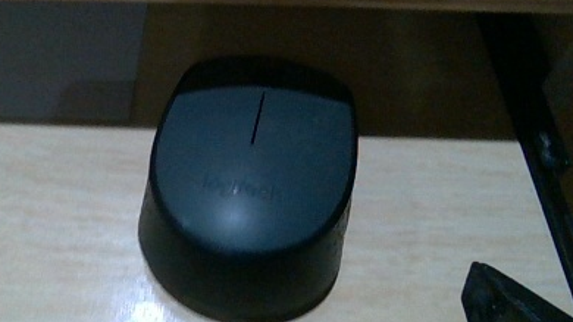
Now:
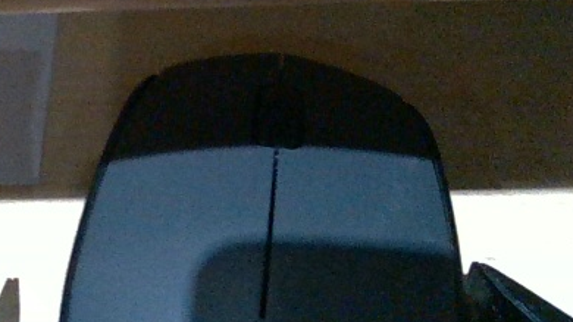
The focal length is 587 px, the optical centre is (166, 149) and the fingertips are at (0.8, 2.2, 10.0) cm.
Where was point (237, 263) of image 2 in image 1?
[241, 127]
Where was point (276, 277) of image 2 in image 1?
[260, 132]
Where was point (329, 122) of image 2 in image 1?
[295, 81]
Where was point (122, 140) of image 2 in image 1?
[183, 86]
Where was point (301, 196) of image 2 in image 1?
[276, 106]
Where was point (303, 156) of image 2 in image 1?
[279, 92]
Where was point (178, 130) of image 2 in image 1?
[212, 80]
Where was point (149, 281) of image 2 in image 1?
[198, 134]
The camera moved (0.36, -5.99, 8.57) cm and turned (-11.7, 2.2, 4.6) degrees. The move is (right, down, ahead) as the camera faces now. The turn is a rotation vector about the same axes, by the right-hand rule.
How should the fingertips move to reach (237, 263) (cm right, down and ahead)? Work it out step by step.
Match in image 1: (241, 127)
Lens distortion: small
Without the rotation = (241, 127) rotated by (11.7, -2.2, -4.6) degrees = (213, -1)
Shift in y = -1 - 263 = -264 px
Pixels from centre = -1 - 149 = -150 px
Depth = (focal length × move down - pixels from centre × move ahead) / shift = (587 × (-5.99) - (-150) × 8.57) / (-264) = (-3516.13 - (-1285.5)) / (-264) = -2230.63 / (-264) = 8.4 cm
Right of the camera = (x - centre x) × depth / focal length = (237 - 166) × 8.4 / 587 = 1.0 cm
Down from the camera = (y - centre y) × depth / focal length = (263 - 149) × 8.4 / 587 = 1.6 cm
Offset = (right, down, depth) - fingertips = (1.0, 1.6, 8.4) - (0.8, 2.2, 10.0) = (0.2, -0.6, -1.6) cm
Between the fingers? maybe
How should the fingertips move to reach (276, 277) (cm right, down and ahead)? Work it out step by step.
Match in image 1: (260, 132)
Lens distortion: small
Without the rotation = (260, 132) rotated by (11.7, -2.2, -4.6) degrees = (233, 3)
Shift in y = 3 - 277 = -274 px
Pixels from centre = 3 - 149 = -146 px
Depth = (focal length × move down - pixels from centre × move ahead) / shift = (587 × (-5.99) - (-146) × 8.57) / (-274) = (-3516.13 - (-1251.22)) / (-274) = -2264.91 / (-274) = 8.3 cm
Right of the camera = (x - centre x) × depth / focal length = (276 - 166) × 8.3 / 587 = 1.6 cm
Down from the camera = (y - centre y) × depth / focal length = (277 - 149) × 8.3 / 587 = 1.8 cm
Offset = (right, down, depth) - fingertips = (1.6, 1.8, 8.3) - (0.8, 2.2, 10.0) = (0.8, -0.4, -1.7) cm
Between the fingers? maybe
